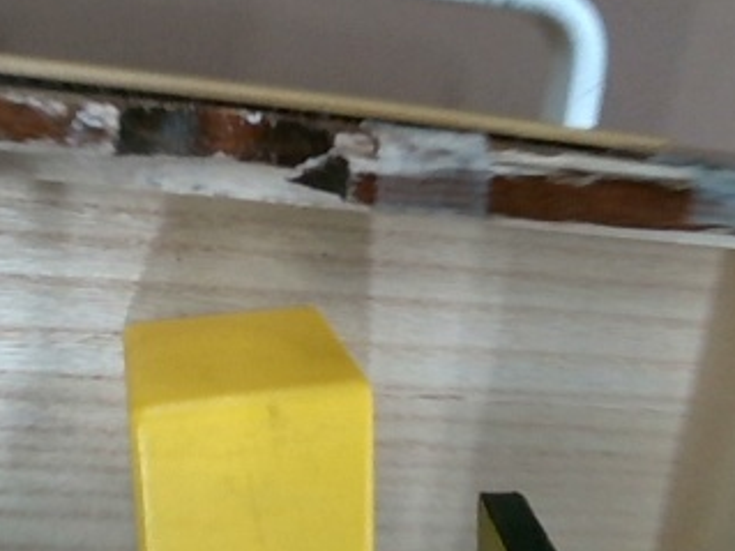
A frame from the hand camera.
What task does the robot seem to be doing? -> Probably reaching to pick something up
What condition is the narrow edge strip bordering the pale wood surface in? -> It is worn and patchy, with its covering peeling away.
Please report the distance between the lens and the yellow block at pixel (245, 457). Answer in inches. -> ~6.0 inches.
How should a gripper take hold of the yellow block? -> Close the jaws on two opposite flat sides and lift it straight away from the surface.
